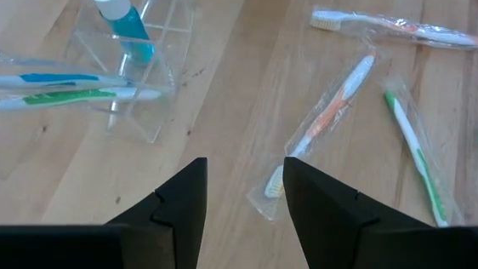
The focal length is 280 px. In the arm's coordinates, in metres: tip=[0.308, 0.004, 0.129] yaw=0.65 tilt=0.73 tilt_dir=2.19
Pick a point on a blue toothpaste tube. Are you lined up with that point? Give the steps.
Blue toothpaste tube: at (121, 14)
Where the gripper would land if lowered vertically: (226, 199)
Offset right in the image: about -0.080 m
Offset up in the image: about 0.124 m
Image right, in the arm's axes = (cos(yaw), sin(yaw)) = (cos(0.65), sin(0.65)) = (0.796, 0.605)
Image up, in the arm's axes = (-sin(yaw), cos(yaw)) = (-0.605, 0.796)
Move = offset right * image right + offset up * image up = -0.080 * (0.796, 0.605) + 0.124 * (-0.605, 0.796) = (-0.139, 0.050) m
Goal = tip + move = (0.308, 0.004) + (-0.139, 0.050) = (0.169, 0.054) m
Distance to move = sqrt((-0.139)^2 + 0.050^2) = 0.148 m
Lined up (within 0.02 m)? 0.148 >= 0.02, so no
